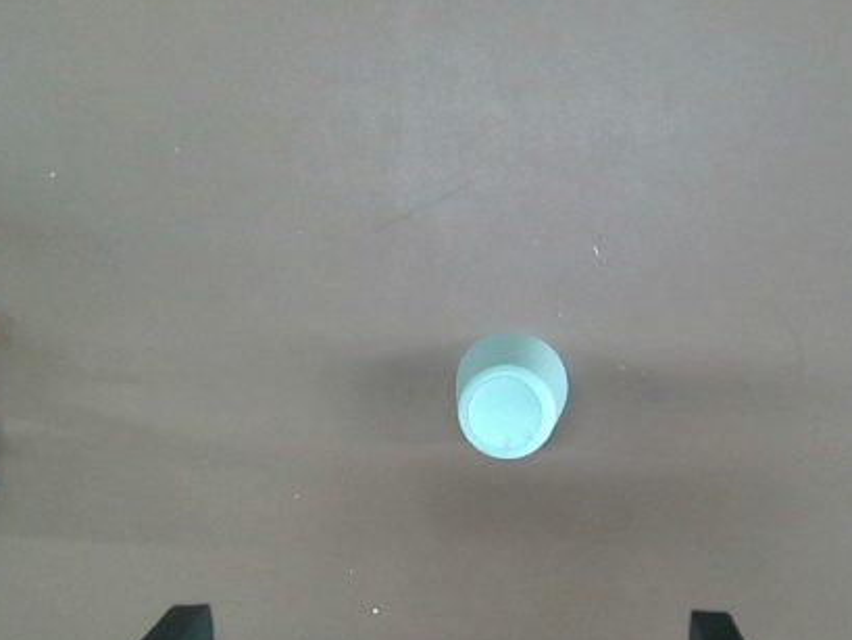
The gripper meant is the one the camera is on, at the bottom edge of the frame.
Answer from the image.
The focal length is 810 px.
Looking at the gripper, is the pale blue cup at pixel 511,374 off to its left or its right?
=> Right.
